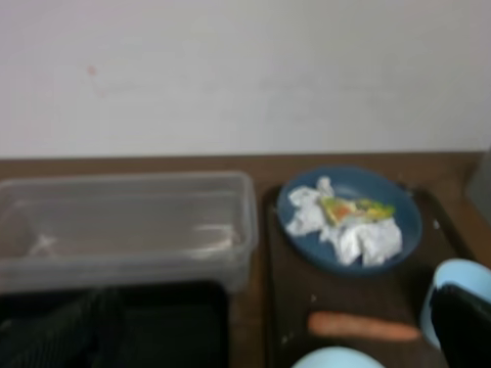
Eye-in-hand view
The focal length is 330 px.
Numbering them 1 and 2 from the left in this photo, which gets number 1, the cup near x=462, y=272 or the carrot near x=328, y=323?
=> The carrot
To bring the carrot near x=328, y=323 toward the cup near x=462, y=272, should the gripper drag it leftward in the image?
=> No
